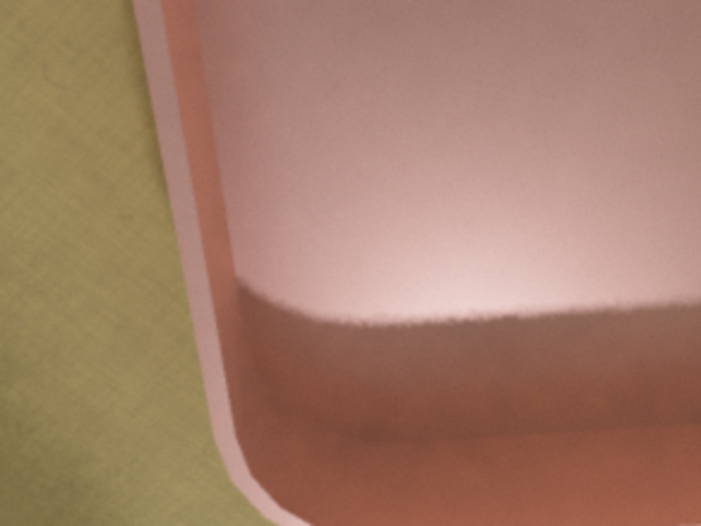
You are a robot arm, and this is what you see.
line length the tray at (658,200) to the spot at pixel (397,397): 73 mm
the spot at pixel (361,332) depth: 252 mm
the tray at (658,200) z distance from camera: 235 mm
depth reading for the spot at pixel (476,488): 255 mm
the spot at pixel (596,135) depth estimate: 227 mm
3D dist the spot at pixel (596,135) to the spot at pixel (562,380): 61 mm
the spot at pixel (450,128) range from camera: 226 mm
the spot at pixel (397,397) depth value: 262 mm
